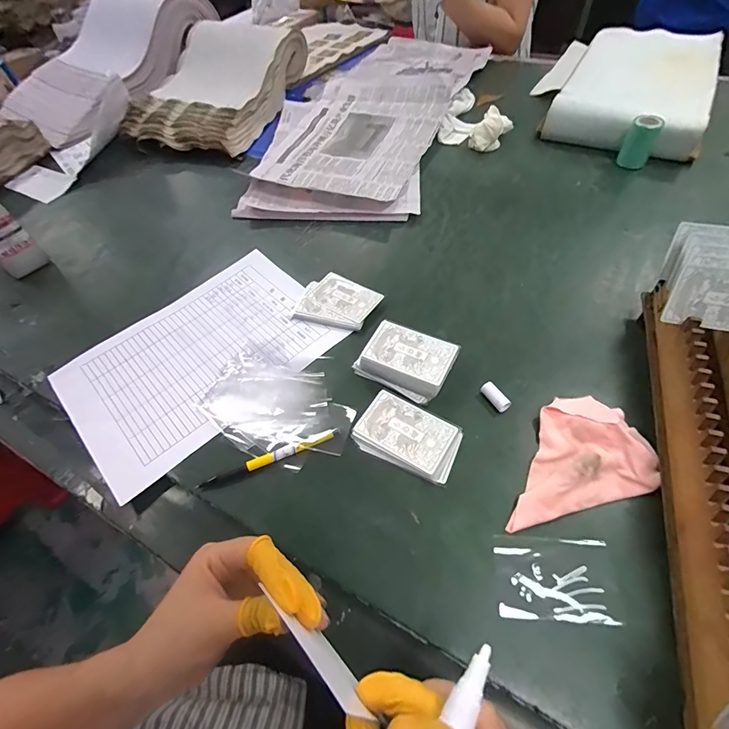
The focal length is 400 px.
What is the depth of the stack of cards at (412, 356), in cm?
41.7
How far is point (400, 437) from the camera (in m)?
0.376
